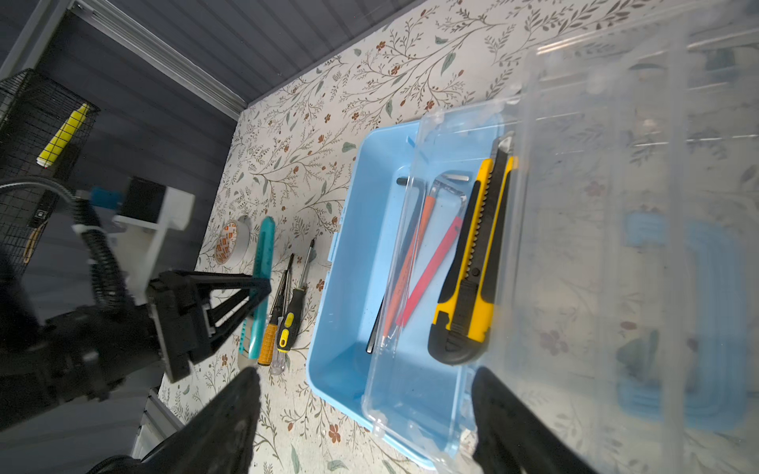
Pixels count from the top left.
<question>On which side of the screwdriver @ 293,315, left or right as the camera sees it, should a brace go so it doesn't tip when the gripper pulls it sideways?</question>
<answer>Right</answer>
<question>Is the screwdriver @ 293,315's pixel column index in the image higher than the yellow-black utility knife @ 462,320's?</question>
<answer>No</answer>
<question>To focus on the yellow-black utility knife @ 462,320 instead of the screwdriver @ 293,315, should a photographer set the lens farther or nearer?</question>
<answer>Nearer</answer>
